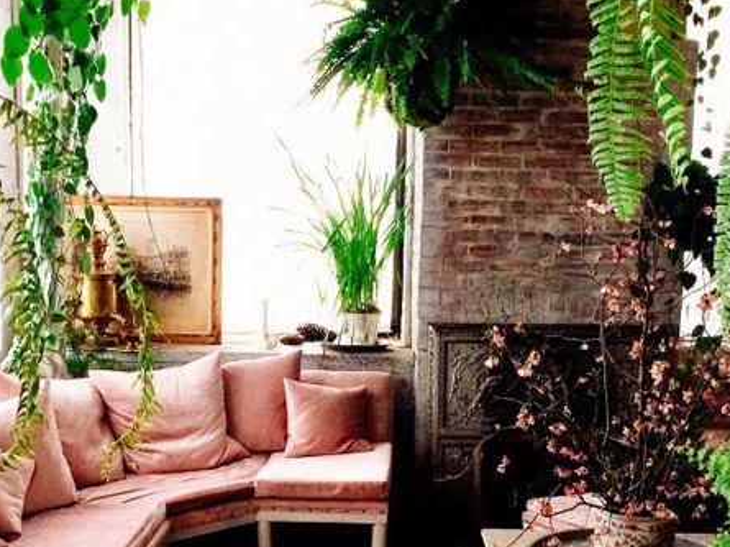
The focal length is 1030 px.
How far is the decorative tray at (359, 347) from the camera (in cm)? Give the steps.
Endpoints: (322, 346), (388, 347)
Physical size ~ 31.2 cm
Size in pixels = sqrt((388 - 322)**2 + (347 - 346)**2) = 66 px
Depth = focal length * physical size / size in pixels = 1030 * 31.2 / 66 = 486.9 cm
